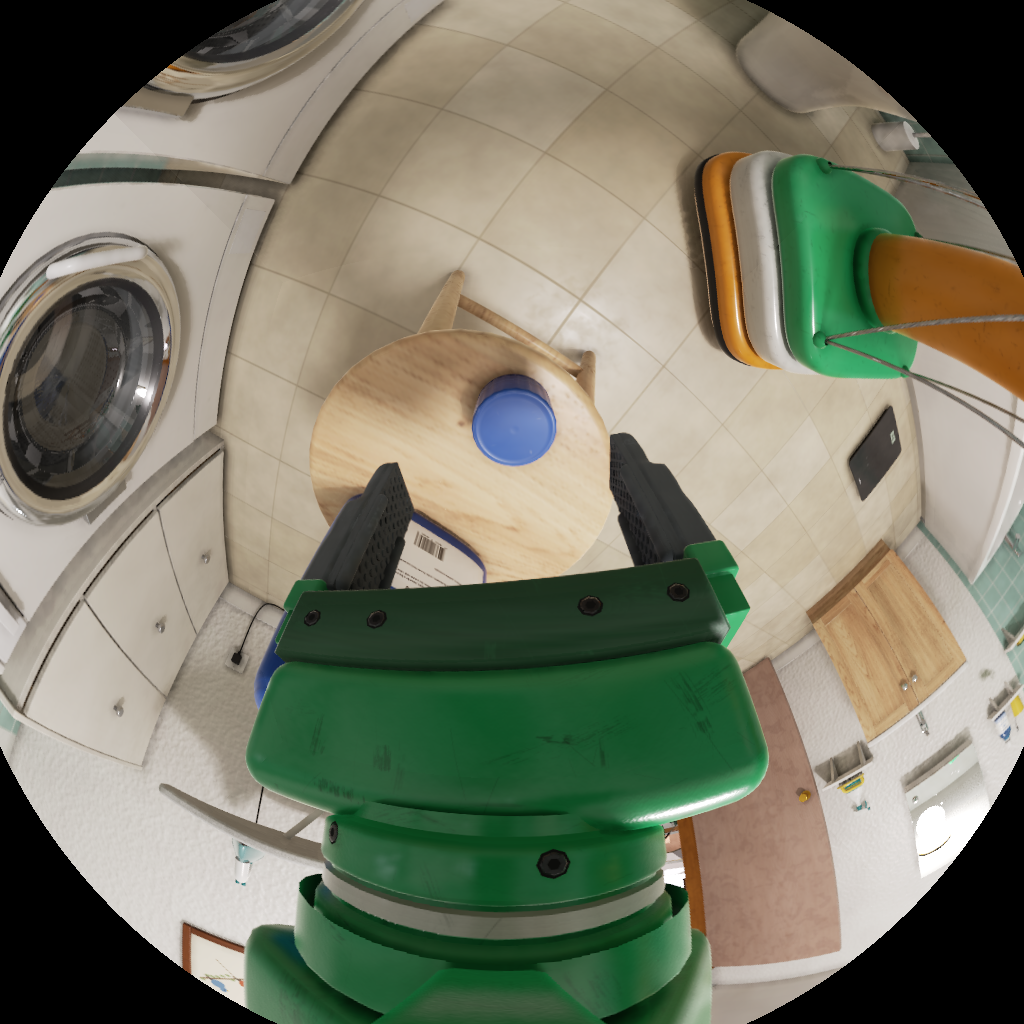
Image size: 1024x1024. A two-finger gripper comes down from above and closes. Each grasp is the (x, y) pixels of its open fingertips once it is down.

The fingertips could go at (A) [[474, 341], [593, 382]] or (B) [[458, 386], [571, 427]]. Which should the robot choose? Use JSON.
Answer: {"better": "B", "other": "slips"}

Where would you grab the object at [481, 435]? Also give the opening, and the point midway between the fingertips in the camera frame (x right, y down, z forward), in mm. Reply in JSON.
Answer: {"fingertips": [[462, 413], [566, 412]], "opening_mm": 77, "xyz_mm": [2, -73, 241]}

